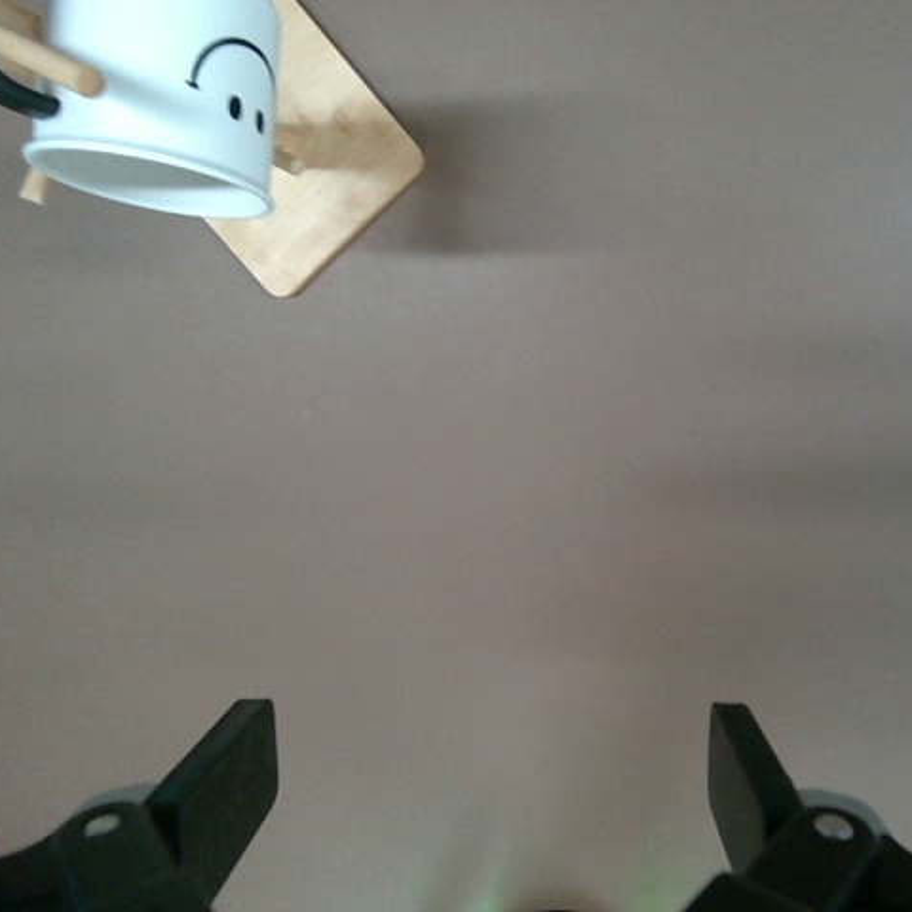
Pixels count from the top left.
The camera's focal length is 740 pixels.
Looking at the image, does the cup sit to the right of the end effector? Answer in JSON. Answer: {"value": false}
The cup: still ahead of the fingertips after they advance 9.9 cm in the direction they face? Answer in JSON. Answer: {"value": true}
